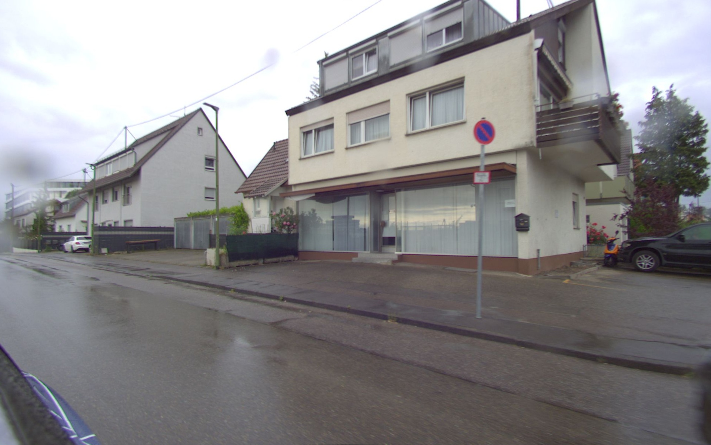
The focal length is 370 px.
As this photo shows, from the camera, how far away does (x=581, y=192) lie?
1599cm

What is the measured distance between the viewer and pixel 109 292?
9762 millimetres

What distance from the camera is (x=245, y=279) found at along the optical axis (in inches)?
439

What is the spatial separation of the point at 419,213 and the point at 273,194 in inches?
391

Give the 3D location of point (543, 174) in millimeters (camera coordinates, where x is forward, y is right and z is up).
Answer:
(11404, 5967, 1401)

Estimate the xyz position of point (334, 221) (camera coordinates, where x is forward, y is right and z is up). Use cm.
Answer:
(1570, -65, -3)

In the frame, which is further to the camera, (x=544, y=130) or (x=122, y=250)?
(x=122, y=250)

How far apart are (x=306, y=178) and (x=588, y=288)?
11.1 m

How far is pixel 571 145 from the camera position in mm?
10096

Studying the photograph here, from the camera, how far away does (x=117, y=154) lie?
1335 inches

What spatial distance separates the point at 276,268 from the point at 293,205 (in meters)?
4.03

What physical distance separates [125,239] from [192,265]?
13847 millimetres

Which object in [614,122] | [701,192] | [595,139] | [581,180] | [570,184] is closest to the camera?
[595,139]

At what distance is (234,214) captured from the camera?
23501 mm

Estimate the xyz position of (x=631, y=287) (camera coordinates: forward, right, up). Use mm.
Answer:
(8628, 6571, -1508)

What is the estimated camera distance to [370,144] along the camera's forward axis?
13730 mm

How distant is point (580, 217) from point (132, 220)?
31806mm

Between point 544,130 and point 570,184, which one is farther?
point 570,184

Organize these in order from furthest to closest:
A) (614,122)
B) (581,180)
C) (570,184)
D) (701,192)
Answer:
1. (701,192)
2. (581,180)
3. (570,184)
4. (614,122)

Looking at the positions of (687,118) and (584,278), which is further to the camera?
(687,118)

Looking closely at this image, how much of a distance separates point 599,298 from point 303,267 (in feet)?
29.5

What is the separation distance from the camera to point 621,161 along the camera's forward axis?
12.2 meters

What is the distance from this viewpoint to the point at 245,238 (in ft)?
48.4
